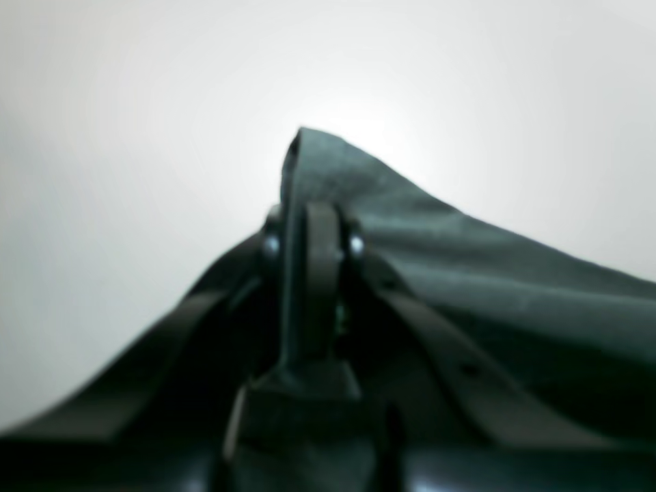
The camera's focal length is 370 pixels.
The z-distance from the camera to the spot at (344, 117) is 21.6 cm.
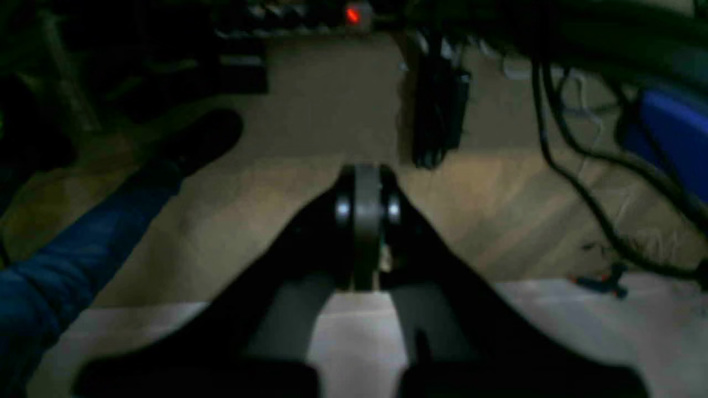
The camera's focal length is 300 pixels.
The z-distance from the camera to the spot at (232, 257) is 97.1 cm.
